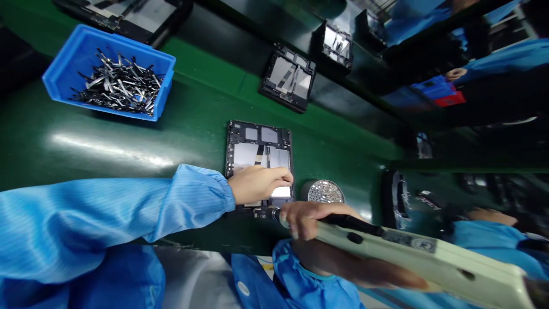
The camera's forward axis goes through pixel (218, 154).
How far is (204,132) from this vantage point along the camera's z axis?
26.2 cm

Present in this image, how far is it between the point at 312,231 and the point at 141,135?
288mm

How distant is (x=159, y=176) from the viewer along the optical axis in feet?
0.740

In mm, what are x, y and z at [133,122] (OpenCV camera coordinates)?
(-147, -73, 233)

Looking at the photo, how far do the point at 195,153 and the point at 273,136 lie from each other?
0.179 meters

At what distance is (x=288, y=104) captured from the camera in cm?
35.5

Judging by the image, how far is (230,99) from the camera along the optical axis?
0.998 ft

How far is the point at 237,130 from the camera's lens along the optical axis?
27.2 cm

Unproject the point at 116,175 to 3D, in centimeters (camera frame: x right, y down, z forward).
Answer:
(-16.2, 4.4, 21.4)

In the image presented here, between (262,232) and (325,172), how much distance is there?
10.03 inches

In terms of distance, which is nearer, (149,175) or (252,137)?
(149,175)

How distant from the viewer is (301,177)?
1.062 ft

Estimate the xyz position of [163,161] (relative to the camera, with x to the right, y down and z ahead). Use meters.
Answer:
(-0.092, 0.016, 0.228)

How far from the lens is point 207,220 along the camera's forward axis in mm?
171

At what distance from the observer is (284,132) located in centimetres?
31.0

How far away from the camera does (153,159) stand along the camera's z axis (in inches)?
8.81

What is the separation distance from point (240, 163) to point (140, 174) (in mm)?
173

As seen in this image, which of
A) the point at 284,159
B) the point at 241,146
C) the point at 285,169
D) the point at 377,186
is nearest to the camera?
the point at 285,169

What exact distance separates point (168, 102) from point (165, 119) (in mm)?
47

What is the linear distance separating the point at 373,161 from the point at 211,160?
54.6cm

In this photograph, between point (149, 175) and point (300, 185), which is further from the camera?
point (300, 185)

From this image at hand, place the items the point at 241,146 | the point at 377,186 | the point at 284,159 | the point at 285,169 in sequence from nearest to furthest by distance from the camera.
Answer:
the point at 285,169, the point at 241,146, the point at 284,159, the point at 377,186

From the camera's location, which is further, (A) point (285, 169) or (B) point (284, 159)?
(B) point (284, 159)
